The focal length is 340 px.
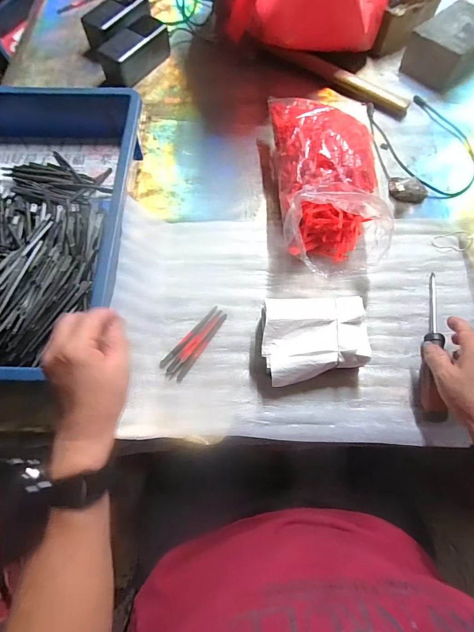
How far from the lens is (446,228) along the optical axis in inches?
19.80

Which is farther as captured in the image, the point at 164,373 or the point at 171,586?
the point at 164,373

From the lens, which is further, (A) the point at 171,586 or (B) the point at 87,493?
(A) the point at 171,586

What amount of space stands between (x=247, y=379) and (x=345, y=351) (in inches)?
4.72

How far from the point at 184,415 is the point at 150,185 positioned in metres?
0.360

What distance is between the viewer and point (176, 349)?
434 millimetres

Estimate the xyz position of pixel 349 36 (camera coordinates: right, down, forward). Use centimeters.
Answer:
(19.0, -46.8, 57.9)

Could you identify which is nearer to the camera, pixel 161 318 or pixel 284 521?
pixel 284 521

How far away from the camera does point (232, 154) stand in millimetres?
571

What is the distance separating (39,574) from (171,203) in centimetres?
45.4

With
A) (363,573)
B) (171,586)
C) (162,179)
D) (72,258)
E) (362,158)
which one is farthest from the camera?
(162,179)

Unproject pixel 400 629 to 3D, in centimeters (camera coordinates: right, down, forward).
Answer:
(10.0, 19.2, 20.2)

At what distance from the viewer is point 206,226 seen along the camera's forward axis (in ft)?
1.696

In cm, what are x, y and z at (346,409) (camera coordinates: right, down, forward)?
(12.9, 11.1, 39.8)

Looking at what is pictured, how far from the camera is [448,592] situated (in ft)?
0.777

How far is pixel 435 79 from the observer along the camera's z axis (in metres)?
0.621

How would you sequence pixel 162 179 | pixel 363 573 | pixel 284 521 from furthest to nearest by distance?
pixel 162 179 > pixel 284 521 > pixel 363 573

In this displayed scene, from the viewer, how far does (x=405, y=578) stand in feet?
0.819

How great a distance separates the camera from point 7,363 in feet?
1.305

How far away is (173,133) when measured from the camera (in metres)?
0.586

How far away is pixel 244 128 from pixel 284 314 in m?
0.346

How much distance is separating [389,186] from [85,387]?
519 millimetres

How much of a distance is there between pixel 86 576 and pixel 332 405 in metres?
0.281
